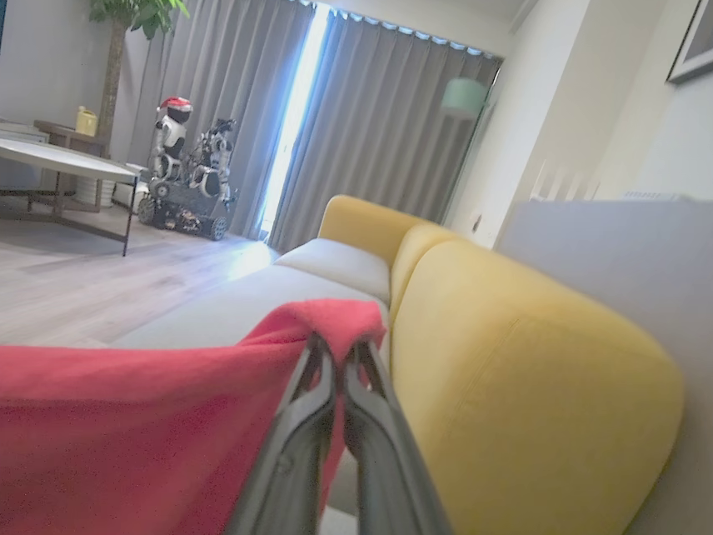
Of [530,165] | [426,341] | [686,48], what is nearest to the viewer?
[426,341]

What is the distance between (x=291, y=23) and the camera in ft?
11.98

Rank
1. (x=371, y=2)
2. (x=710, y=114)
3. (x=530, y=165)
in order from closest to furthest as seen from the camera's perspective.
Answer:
(x=710, y=114), (x=530, y=165), (x=371, y=2)

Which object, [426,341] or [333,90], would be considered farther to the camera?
[333,90]

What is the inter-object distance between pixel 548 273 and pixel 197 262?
2.16 m

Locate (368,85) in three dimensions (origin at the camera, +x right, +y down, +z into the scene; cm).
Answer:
(9.8, -154.6, 365.9)

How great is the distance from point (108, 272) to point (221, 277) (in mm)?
653

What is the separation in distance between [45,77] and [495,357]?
3449mm

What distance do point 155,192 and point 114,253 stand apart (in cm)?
110.6

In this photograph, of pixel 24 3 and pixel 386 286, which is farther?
pixel 24 3

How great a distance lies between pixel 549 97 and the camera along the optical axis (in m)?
1.79

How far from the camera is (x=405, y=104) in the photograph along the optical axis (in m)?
3.65

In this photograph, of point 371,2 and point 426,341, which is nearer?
point 426,341

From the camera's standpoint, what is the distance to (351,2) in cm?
356.2

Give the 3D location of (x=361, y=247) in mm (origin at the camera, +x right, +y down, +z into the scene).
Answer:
(30, -140, 2926)

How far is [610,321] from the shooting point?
1.863ft

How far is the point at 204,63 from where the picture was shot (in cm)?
374.5

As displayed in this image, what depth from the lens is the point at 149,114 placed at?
3.82 meters

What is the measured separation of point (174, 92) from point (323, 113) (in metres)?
1.39

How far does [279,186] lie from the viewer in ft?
12.70

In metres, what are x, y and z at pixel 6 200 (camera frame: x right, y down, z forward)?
(-2.314, -0.451, 2.592)

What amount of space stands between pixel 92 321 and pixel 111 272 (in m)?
0.61

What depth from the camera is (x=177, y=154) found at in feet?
11.76
